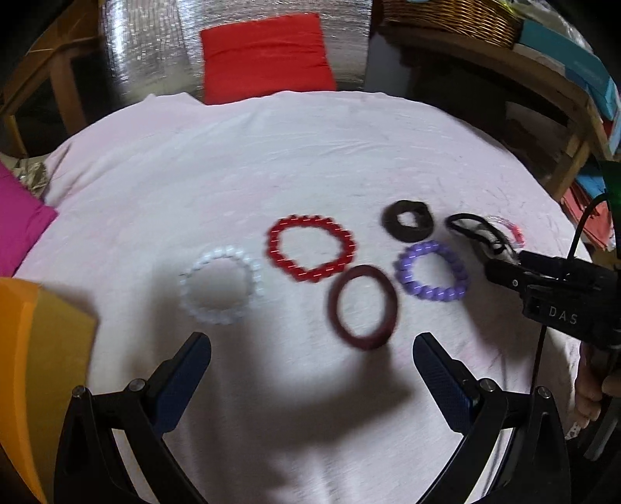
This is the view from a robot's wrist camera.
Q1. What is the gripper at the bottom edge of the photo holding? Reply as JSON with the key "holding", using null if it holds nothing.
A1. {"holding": null}

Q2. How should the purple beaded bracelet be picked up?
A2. Gently pinch one side of the band

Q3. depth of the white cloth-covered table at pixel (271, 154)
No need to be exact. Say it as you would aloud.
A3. twenty-six centimetres

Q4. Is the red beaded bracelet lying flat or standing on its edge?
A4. Lying flat

